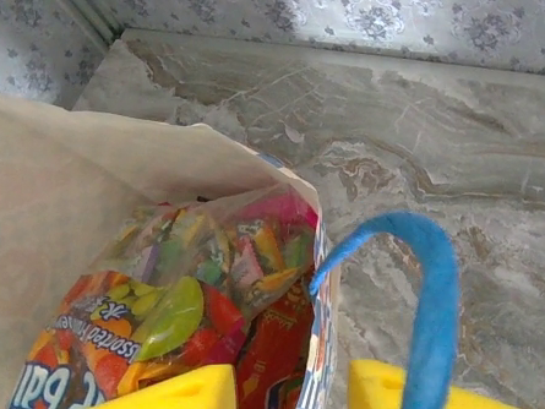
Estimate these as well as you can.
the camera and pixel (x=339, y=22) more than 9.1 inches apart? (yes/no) Yes
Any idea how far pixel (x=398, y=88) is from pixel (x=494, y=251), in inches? My estimate is 8.0 inches.
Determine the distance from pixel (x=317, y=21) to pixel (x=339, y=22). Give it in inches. My estimate is 1.1 inches.
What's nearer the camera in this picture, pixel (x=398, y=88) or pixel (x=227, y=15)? Pixel (x=398, y=88) is in front.
